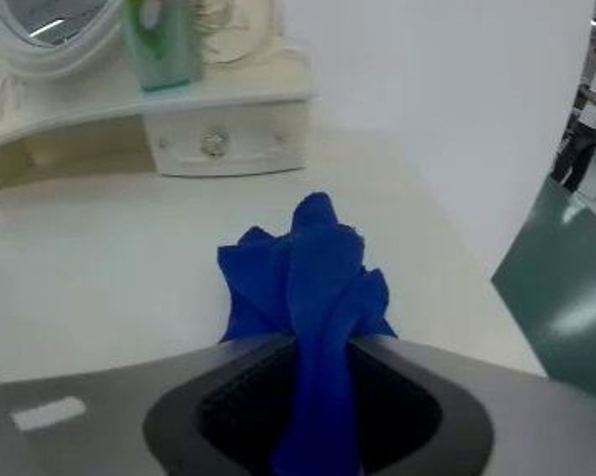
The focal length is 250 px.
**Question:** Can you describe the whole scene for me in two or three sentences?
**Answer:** A gripper is holding a crumpled blue cloth over a cream-white tabletop that looks like part of a vanity or dressing table. At the back are a small drawer with a shiny round knob, a translucent green container and part of a mirror. A shiny green floor shows at the right edge.

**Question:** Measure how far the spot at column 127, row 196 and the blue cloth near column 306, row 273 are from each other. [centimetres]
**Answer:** 23.9 cm

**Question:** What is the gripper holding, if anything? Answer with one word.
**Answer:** Cloth

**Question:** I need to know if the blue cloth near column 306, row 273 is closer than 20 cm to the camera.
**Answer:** yes

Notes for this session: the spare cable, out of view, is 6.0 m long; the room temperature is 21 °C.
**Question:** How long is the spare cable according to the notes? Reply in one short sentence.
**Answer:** The spare cable is 6.0 m long.

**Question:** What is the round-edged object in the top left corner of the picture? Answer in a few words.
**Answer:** A white-framed mirror

